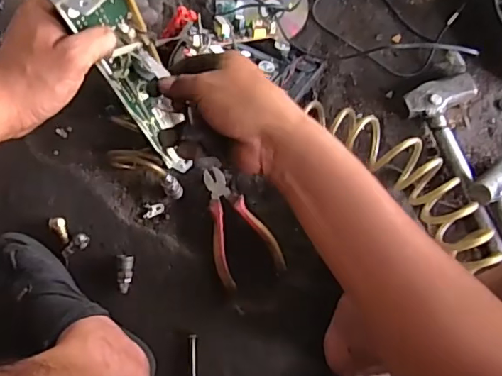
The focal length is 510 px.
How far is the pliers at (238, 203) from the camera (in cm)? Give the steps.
Edge pixels: (203, 169), (285, 270)
Actual span across the line of sight ≈ 18.5 cm
Apparent span = √((285 − 203)² + (270 − 169)²) = 130 px
Depth = focal length × actual span / apparent span = 510 × 18.5 / 130 = 72.6 cm
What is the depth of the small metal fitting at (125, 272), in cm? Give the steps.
Edge pixels: (126, 254), (125, 294)
Actual span across the line of sight ≈ 5.6 cm
Apparent span = √((126 − 125)² + (294 − 254)²) = 40 px
Depth = focal length × actual span / apparent span = 510 × 5.6 / 40 = 71.4 cm
